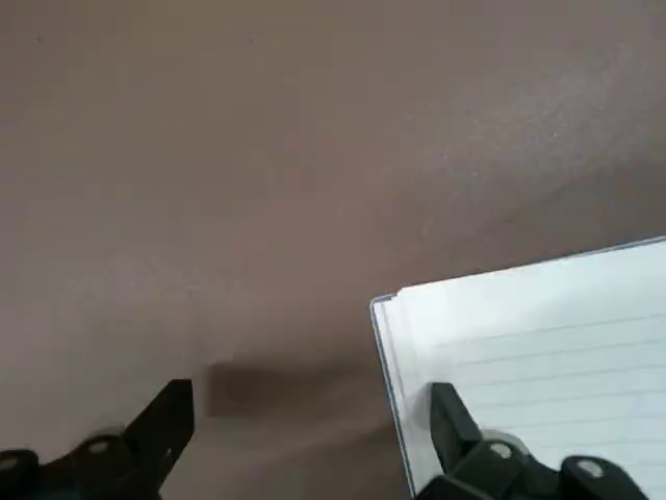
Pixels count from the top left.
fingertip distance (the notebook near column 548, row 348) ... 0.086 metres
